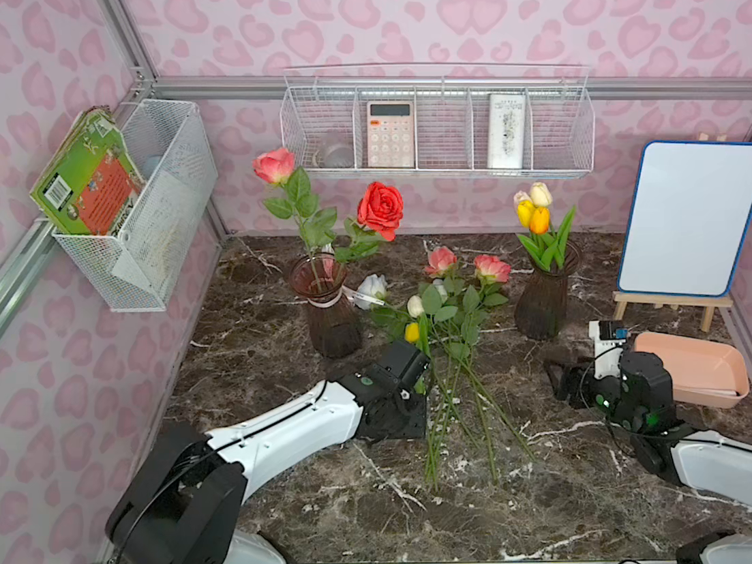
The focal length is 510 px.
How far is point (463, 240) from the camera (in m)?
1.213
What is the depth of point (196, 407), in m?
0.954
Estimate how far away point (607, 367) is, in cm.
80.5
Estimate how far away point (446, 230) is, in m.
1.264
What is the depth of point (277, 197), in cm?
85.8
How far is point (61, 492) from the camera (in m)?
0.761
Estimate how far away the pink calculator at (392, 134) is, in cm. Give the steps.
Real span ~ 13.0 cm
Edges: (392, 99), (392, 168)
Span in pixels = 168 - 99 = 69 px
Depth = focal length * real span / span in pixels = 510 * 13.0 / 69 = 96.1 cm
